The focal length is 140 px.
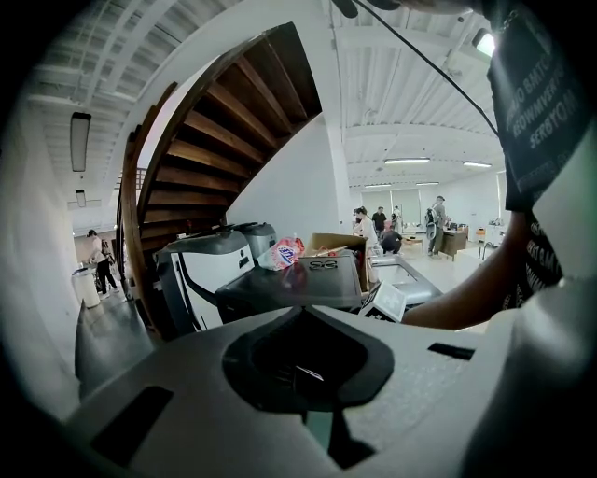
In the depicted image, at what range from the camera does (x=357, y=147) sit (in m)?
2.650

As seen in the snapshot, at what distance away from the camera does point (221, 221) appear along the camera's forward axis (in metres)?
2.171

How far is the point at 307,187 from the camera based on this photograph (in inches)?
69.91

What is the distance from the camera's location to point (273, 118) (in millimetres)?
1234

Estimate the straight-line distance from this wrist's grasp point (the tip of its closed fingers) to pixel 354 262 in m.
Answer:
0.704

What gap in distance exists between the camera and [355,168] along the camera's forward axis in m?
3.694

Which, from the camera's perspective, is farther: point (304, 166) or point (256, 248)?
point (304, 166)

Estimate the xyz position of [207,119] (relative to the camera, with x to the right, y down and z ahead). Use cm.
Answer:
(-77.5, -99.1, 84.0)

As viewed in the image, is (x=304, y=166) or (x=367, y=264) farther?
(x=304, y=166)

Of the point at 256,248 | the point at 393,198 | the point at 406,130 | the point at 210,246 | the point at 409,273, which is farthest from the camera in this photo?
the point at 393,198

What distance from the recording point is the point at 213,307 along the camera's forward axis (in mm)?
722

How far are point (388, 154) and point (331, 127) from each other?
2.149m

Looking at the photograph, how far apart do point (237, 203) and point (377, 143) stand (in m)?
2.975

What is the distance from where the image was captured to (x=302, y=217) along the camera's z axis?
6.123 ft

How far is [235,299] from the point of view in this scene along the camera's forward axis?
0.493m

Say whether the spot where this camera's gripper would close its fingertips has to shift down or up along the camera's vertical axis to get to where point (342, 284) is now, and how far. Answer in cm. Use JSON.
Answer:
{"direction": "down", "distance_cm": 12.7}

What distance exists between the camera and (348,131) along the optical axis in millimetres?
1970

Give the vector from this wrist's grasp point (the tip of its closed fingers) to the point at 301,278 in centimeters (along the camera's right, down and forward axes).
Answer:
(-0.2, 13.2, 52.2)

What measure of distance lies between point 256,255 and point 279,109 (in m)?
1.617

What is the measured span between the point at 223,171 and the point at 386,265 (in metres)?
2.123

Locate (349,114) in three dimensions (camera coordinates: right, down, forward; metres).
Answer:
(0.732, -1.861, 1.644)

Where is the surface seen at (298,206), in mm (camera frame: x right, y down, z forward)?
(-19, -421, 1844)

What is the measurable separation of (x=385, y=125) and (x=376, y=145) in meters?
0.720

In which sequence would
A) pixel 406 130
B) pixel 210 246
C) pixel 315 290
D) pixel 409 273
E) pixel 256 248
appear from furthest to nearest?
pixel 406 130 > pixel 256 248 > pixel 409 273 > pixel 210 246 > pixel 315 290

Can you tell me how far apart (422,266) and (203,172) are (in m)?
4.349

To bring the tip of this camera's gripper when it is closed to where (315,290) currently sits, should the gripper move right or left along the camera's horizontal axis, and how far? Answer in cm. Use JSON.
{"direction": "right", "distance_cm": 5.0}

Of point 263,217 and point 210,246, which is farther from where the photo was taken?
point 263,217
